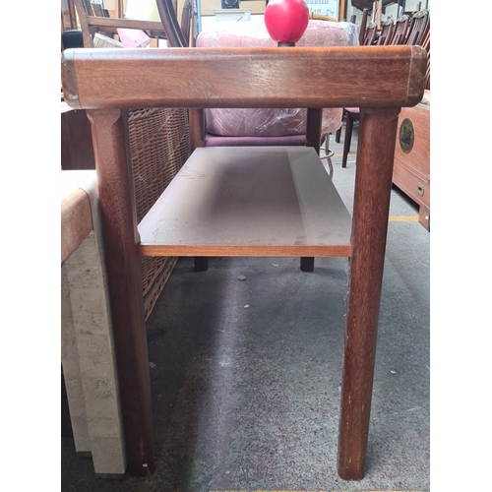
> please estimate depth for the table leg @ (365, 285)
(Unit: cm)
108.5cm.
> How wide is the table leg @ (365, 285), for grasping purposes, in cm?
4.7cm.
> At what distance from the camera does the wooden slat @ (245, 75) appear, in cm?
95.8cm.
